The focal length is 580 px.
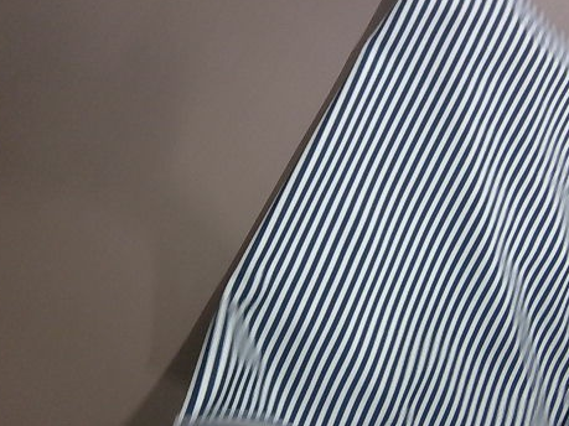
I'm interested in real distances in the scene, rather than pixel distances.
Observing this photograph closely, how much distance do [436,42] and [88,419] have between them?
0.944 feet

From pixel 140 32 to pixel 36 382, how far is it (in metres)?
0.186

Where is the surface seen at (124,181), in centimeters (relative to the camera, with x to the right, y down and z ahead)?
(-8.3, -1.6, 30.7)

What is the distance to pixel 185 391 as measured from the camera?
12.10 inches

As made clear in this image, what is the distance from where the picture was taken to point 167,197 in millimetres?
312

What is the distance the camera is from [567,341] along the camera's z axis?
1.186 ft

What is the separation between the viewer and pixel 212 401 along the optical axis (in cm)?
30.7

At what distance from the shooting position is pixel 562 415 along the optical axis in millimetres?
358

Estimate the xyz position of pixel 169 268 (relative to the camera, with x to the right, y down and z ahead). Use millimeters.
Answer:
(-61, 29, 309)

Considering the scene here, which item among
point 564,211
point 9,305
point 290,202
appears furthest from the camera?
point 564,211

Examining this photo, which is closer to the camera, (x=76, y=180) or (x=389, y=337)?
(x=76, y=180)

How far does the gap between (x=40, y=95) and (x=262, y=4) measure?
128mm

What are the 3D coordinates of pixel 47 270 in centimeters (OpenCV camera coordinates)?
(-11.8, 2.9, 29.5)

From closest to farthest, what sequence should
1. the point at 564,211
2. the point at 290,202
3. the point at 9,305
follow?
the point at 9,305, the point at 290,202, the point at 564,211

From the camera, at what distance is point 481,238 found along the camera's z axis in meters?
0.349

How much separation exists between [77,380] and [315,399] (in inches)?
4.93

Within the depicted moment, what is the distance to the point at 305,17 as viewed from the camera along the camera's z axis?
13.14 inches

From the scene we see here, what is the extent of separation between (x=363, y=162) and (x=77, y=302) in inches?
6.81

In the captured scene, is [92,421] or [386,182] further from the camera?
[386,182]

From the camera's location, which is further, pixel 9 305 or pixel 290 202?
pixel 290 202

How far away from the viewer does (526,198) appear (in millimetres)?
359

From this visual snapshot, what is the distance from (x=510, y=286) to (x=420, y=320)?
6.4 centimetres

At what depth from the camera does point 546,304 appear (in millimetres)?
359
